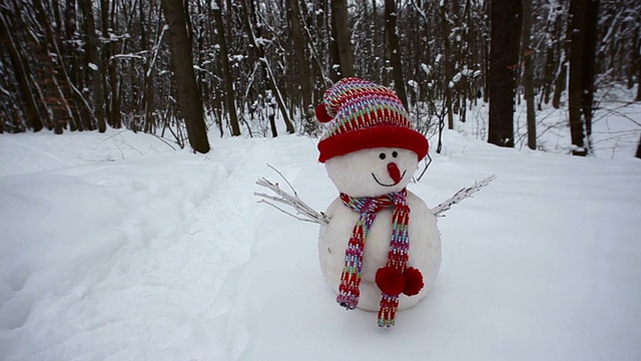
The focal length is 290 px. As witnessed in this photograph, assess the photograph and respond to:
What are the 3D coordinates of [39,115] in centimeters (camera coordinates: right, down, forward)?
(-805, -185, 827)

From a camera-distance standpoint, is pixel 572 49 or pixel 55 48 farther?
pixel 55 48

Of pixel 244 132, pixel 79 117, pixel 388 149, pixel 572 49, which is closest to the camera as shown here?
pixel 388 149

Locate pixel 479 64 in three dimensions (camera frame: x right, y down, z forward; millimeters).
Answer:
(8952, -6523, 16266)

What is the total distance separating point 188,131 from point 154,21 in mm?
12522

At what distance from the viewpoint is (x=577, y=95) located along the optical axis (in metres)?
4.63

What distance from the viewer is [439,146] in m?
3.99

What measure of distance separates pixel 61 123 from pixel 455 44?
13.3m

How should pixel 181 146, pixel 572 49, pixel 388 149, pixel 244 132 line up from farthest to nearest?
pixel 244 132, pixel 181 146, pixel 572 49, pixel 388 149

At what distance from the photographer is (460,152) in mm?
4262

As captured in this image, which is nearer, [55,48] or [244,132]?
[55,48]

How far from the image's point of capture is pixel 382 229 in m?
1.07

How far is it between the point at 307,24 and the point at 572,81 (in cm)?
820

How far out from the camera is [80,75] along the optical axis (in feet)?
35.1

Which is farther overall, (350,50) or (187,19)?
(187,19)

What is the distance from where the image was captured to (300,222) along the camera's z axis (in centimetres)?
218

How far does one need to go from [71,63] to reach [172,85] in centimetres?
334

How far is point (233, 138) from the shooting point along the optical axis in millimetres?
8547

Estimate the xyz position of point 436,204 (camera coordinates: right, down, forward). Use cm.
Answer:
(86, 18, 215)

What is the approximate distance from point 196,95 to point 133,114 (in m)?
9.20

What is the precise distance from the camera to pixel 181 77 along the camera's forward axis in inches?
205

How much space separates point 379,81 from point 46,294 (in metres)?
20.8

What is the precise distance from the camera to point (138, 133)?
9727 mm
